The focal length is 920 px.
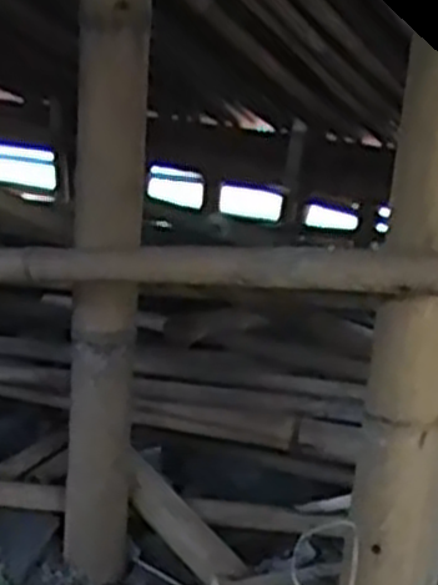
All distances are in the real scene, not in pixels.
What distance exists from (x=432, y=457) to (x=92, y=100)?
0.60 metres

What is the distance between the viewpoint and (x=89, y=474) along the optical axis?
1395 millimetres

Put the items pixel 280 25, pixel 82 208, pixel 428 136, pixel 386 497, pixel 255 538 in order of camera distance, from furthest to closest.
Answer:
pixel 280 25 > pixel 255 538 > pixel 82 208 > pixel 386 497 > pixel 428 136

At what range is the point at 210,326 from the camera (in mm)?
1906

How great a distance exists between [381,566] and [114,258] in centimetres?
47.2

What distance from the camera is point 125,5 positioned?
1161mm

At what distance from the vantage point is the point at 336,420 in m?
1.63

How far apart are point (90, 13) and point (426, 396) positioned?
0.61m

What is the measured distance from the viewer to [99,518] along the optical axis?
4.672ft

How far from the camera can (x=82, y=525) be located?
1419 millimetres

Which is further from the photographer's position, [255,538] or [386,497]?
[255,538]

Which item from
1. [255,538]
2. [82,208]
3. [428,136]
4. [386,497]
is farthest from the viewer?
[255,538]

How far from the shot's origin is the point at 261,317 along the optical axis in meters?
1.93

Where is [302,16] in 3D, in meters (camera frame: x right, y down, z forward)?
(0.172, -0.578, 2.025)

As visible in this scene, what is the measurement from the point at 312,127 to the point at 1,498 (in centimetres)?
179.8

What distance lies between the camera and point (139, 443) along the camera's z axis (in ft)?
5.80

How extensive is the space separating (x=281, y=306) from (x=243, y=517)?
19.98 inches

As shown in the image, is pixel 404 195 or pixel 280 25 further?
pixel 280 25

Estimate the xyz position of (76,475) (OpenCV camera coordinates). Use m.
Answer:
(-0.218, 0.282, 1.394)

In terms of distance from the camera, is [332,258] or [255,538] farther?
[255,538]

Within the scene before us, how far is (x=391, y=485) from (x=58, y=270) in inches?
18.32

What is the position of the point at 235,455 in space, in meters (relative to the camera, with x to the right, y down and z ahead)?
(0.031, 0.312, 1.756)

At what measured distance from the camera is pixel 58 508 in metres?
1.46
